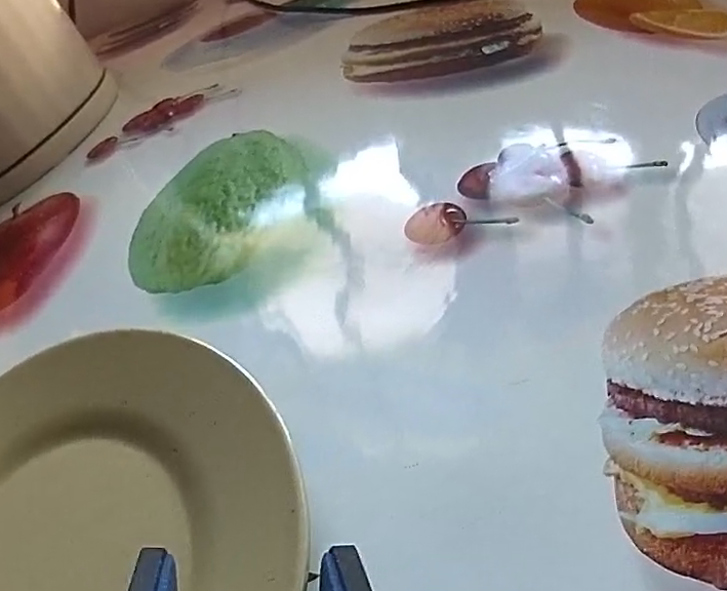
How far is the cream plate at column 118, row 526 from where the picture was taken? (in cm) -> 14.3 cm
How far is pixel column 441, row 496 from where the picture was taken? (in cm) -> 13.4 cm
How far is pixel column 297, row 426 from where the picture was taken? (in cm) -> 15.7 cm
How far is pixel column 490, row 246 from where the picture was taken? (in cm) -> 18.0 cm
How far is pixel column 376, row 50 from where the picture was taken? (in cm) -> 28.4 cm
